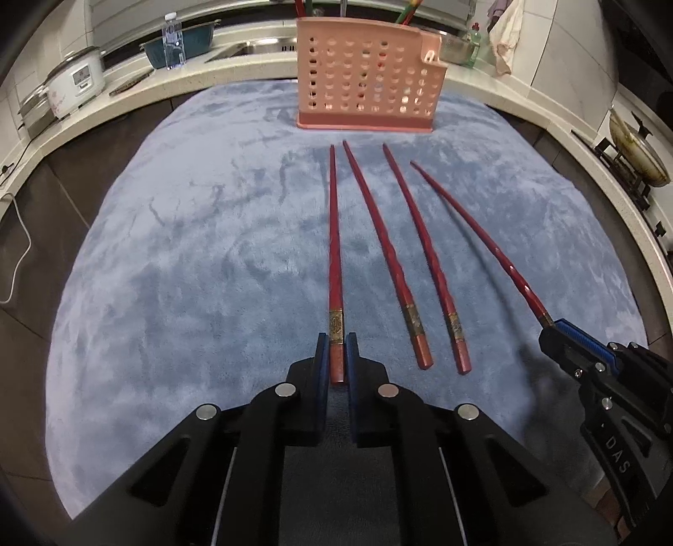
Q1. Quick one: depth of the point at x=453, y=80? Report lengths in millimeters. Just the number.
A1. 418

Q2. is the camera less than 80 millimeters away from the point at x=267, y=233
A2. No.

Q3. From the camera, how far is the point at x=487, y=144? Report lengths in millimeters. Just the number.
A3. 301

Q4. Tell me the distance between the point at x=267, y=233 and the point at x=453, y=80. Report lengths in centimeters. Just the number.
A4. 56.2

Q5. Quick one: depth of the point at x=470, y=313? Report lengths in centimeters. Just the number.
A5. 15.9

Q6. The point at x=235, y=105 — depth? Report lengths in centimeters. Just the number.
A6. 33.7

